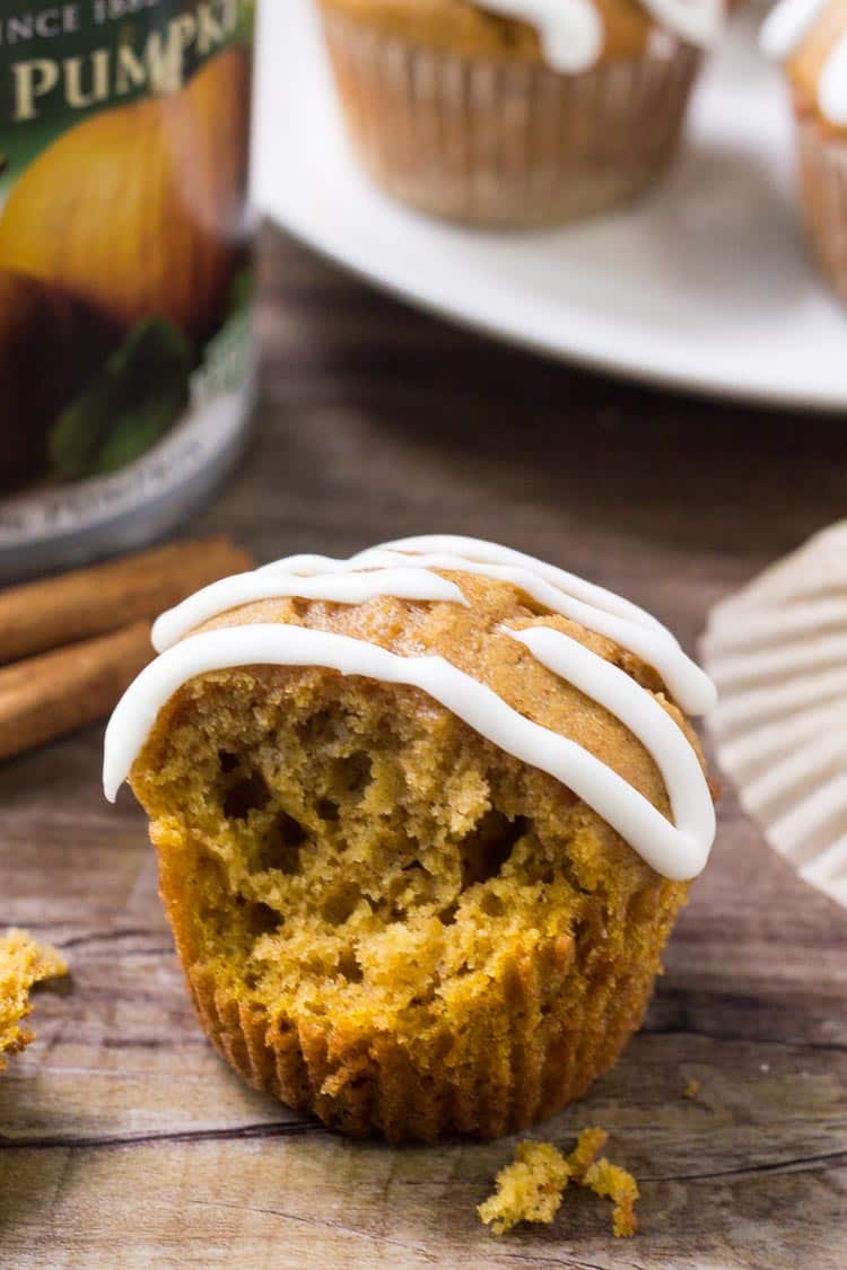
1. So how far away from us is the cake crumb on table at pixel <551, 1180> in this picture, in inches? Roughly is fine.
approx. 11 in
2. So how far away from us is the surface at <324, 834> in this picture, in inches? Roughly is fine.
approx. 11 in
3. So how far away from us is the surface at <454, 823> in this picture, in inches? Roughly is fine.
approx. 11 in
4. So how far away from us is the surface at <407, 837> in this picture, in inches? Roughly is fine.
approx. 11 in
